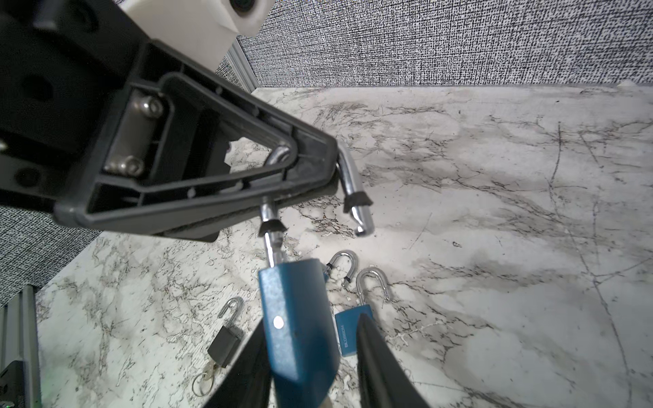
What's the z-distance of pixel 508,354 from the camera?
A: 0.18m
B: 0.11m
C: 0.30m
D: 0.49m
A
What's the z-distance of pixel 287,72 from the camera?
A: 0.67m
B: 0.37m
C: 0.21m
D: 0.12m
A
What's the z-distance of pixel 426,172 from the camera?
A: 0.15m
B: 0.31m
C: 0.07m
B
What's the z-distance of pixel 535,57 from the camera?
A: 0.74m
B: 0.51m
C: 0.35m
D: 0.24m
C
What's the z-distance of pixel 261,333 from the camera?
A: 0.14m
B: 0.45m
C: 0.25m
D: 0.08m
D
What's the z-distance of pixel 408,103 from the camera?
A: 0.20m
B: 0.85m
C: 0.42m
C
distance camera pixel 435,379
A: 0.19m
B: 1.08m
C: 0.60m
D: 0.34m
A
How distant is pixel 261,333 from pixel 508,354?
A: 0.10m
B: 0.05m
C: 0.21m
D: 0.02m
C
